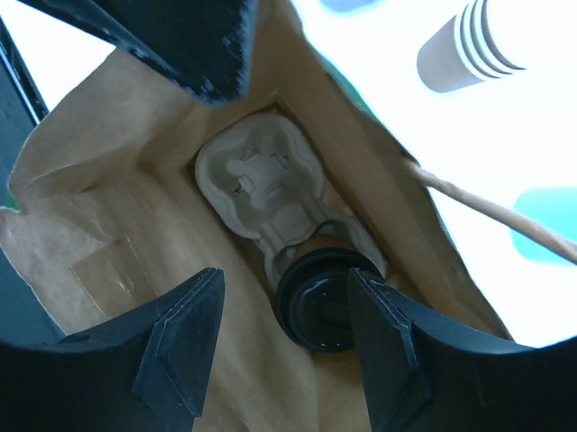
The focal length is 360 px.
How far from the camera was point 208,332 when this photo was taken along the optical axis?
0.123 metres

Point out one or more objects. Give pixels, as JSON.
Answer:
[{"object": "pulp cup carrier", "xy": [261, 180]}, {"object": "takeout coffee", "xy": [325, 311]}, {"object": "paper bag", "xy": [108, 234]}]

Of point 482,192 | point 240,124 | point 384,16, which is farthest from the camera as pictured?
point 482,192

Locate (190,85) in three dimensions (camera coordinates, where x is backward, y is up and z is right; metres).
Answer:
(-0.088, 0.032, -0.024)

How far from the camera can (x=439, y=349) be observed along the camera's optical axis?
0.064m

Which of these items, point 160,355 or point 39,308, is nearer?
point 160,355

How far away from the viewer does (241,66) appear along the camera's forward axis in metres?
0.084

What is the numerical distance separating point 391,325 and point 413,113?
0.396 meters

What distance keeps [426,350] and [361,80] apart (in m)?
0.394

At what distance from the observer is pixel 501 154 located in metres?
0.468

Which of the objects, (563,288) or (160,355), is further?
(563,288)

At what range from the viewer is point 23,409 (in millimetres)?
43

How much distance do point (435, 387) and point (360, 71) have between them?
405mm

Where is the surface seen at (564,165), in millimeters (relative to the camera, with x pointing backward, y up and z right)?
(-497, 71, 394)

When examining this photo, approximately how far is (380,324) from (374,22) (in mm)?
416

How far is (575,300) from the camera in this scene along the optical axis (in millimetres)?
506

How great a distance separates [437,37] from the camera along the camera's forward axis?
1.201 ft

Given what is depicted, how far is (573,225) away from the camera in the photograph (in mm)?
391
